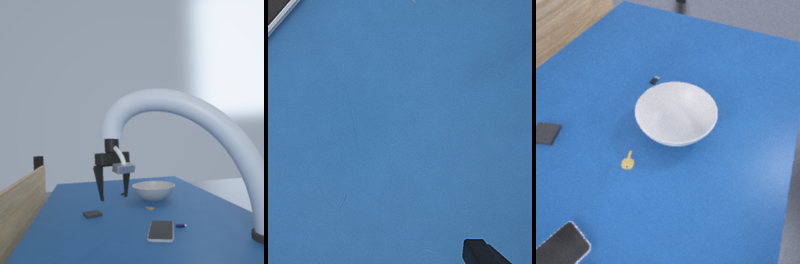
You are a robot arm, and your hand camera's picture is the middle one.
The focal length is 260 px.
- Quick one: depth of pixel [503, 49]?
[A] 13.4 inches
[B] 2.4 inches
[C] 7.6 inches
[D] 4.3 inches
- C
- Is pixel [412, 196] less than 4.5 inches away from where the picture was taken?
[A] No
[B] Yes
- A
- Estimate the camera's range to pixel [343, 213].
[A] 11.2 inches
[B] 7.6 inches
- B
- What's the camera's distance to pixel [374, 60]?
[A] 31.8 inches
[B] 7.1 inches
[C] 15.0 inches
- B
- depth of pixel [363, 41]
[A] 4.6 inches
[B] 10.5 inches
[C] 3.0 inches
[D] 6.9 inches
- D
